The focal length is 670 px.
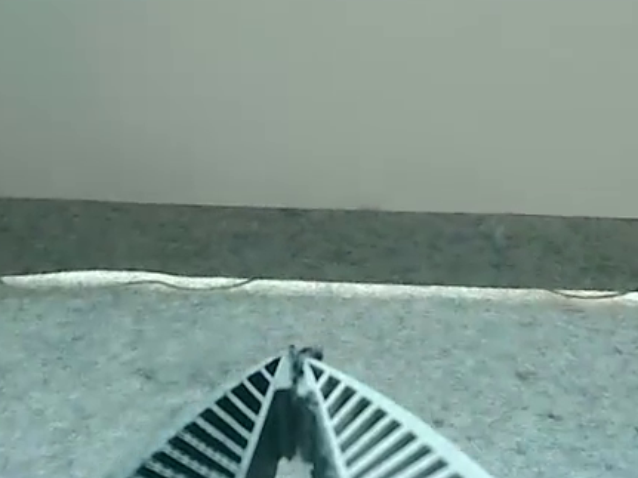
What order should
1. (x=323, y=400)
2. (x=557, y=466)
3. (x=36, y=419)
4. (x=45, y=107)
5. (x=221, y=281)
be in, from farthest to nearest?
(x=45, y=107), (x=221, y=281), (x=36, y=419), (x=557, y=466), (x=323, y=400)

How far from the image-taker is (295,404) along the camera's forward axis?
120 millimetres

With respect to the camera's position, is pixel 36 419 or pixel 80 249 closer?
pixel 36 419

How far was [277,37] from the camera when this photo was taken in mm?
448

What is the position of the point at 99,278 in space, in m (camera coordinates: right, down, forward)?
(-0.139, 0.026, 0.428)

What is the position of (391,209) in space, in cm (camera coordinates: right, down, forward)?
(5.6, -2.3, 51.2)

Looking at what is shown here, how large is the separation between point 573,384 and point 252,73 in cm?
28.5

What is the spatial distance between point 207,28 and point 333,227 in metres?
0.160

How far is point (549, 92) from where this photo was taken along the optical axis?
0.462 m

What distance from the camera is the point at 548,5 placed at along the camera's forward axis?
431 millimetres

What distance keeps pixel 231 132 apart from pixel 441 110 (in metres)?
0.151

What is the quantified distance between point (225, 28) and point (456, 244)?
0.214m

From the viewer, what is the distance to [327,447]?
0.104m

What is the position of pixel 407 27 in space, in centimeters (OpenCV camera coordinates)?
(5.8, -13.9, 44.2)

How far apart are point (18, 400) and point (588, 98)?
402 millimetres

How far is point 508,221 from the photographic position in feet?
1.634

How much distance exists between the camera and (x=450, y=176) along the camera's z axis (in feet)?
1.632

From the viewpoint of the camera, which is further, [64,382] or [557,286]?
[557,286]

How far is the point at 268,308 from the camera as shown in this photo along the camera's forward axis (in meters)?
0.405

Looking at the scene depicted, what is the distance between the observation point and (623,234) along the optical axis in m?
0.486

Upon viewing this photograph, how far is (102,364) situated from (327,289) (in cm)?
14.2

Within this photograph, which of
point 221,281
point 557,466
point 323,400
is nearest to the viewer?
point 323,400

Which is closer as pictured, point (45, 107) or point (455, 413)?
point (455, 413)
